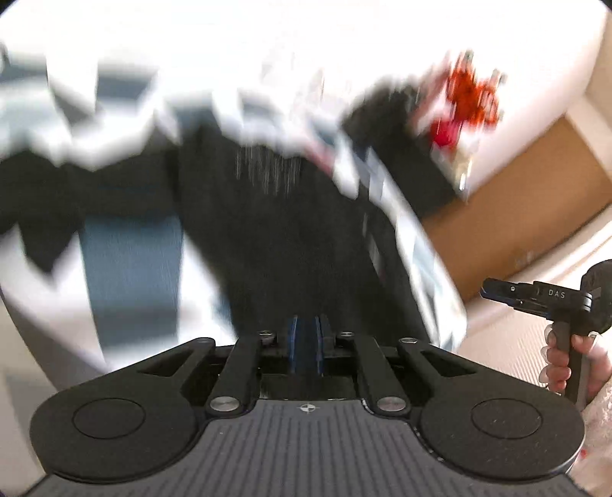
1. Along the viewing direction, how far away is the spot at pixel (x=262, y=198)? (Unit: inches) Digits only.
13
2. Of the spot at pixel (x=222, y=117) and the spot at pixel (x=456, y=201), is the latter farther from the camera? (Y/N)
Y
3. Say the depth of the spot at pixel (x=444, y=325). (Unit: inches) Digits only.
20
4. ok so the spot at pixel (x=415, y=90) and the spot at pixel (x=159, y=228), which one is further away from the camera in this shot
spot at pixel (x=415, y=90)
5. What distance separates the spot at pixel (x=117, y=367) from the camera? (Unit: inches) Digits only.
6
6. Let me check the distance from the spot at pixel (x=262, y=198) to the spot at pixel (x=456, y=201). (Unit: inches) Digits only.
23
